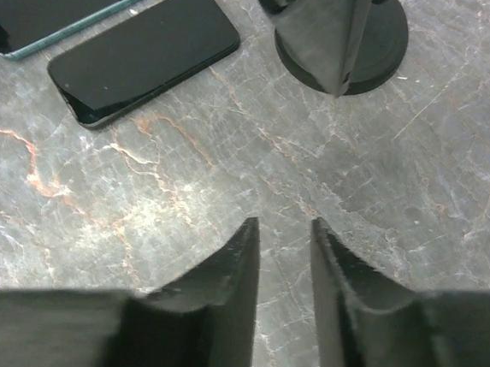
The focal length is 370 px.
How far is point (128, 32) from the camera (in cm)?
30.6
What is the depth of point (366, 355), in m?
0.063
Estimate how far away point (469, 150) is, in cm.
29.6
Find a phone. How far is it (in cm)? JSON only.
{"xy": [166, 44], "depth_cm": 30.5}
